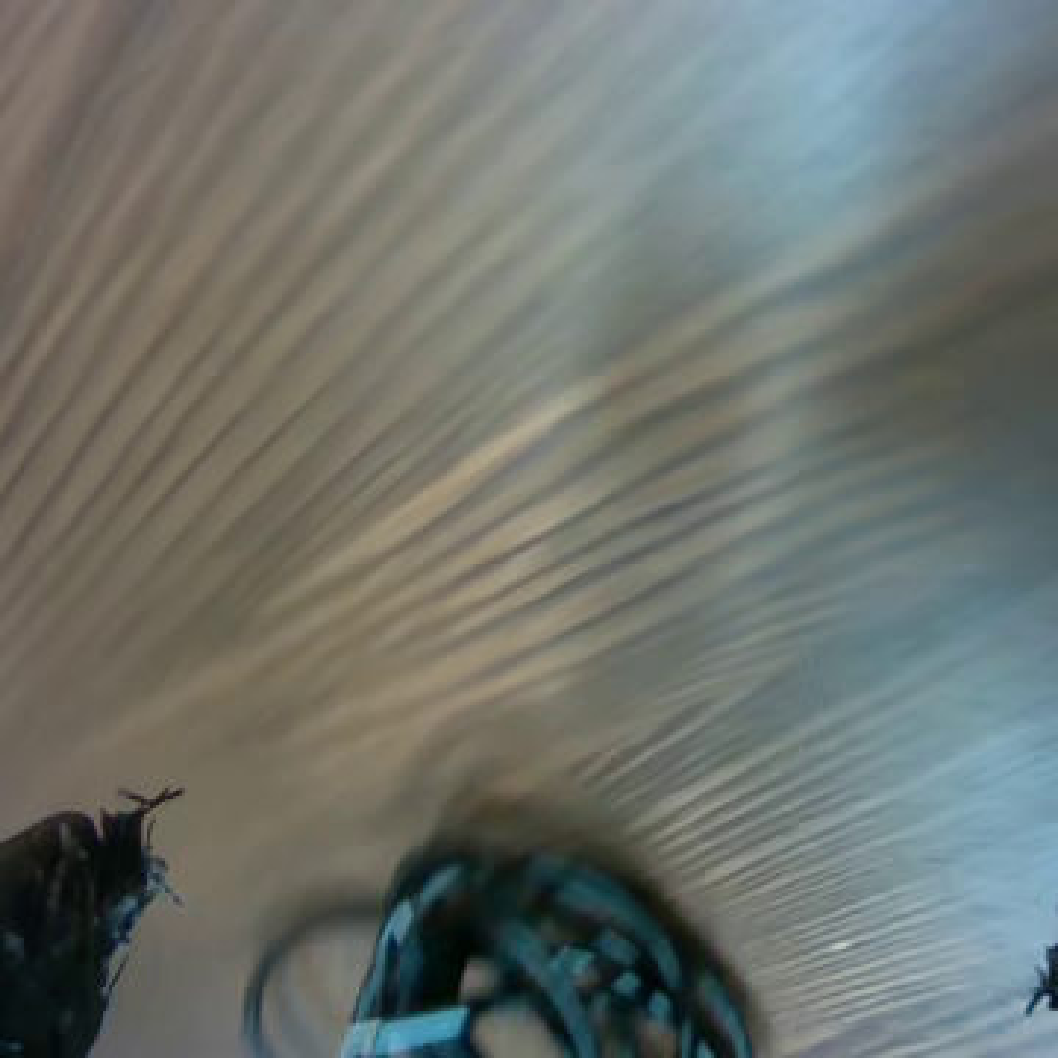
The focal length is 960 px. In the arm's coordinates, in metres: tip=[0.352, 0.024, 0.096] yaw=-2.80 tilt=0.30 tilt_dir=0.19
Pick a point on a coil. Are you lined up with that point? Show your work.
Coil: pixel (524, 956)
Going straight down, the gripper lands at: (760, 510)
Gap right in the image ~ -0.046 m
Gap up in the image ~ -0.115 m
Image right, in the arm's axes = (cos(yaw), sin(yaw)) = (cos(-2.80), sin(-2.80)) = (-0.942, -0.335)
Image up, in the arm's axes = (-sin(yaw), cos(yaw)) = (0.335, -0.942)
Move = gap right * image right + gap up * image up = -0.046 * (-0.942, -0.335) + (-0.115) * (0.335, -0.942) = (0.005, 0.124) m
Target = tip + move = (0.352, 0.024) + (0.005, 0.124) = (0.357, 0.148) m
Length of the move = sqrt(0.005**2 + 0.124**2) = 0.124 m
Lined up (within 0.02 m)? 0.124 >= 0.02, so no
